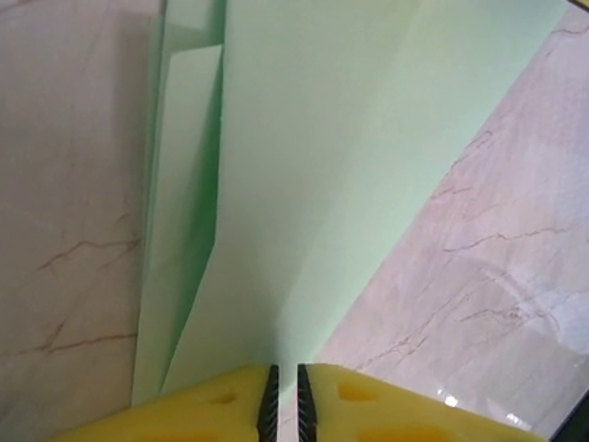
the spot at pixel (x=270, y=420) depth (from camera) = 0.08 metres
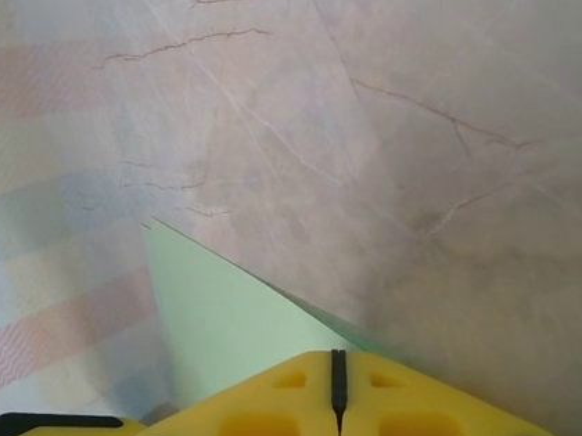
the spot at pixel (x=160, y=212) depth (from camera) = 0.14 metres
